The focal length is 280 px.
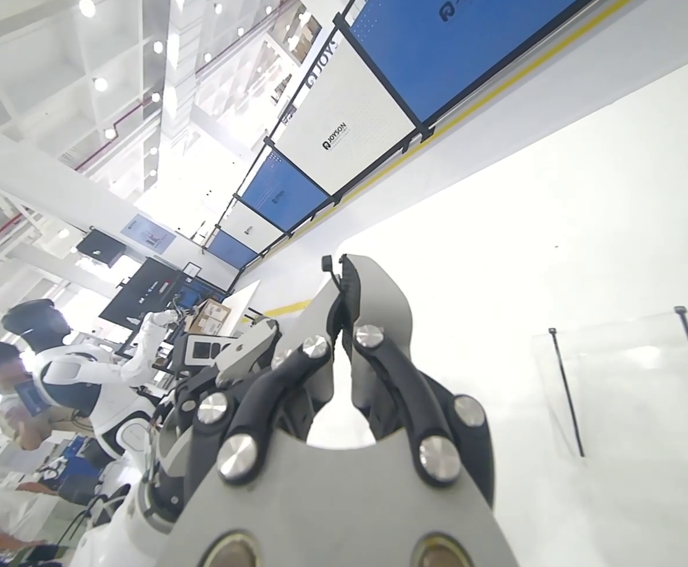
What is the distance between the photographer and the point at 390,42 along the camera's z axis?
1.81 metres

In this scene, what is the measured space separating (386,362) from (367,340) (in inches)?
0.44

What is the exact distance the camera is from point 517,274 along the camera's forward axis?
0.31m

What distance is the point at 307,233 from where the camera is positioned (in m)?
3.19

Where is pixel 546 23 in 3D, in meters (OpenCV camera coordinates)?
(1.218, -1.561, 1.502)

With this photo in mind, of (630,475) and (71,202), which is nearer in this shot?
(630,475)

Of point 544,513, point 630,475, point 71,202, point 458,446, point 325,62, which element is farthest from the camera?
point 71,202

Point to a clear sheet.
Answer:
[611, 346]

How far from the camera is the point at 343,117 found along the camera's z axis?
90.81 inches

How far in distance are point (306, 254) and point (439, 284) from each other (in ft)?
8.34

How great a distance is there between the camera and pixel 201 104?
4.83m

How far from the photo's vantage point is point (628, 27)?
1.16m

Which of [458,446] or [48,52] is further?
[48,52]

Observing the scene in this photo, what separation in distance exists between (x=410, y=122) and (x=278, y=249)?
2395 mm

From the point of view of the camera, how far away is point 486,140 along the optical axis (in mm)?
1545

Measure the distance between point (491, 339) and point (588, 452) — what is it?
121mm

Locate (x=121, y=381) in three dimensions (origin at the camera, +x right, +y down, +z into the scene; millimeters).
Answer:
(-1110, 490, 1338)

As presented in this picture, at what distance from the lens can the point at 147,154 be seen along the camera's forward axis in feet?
15.97
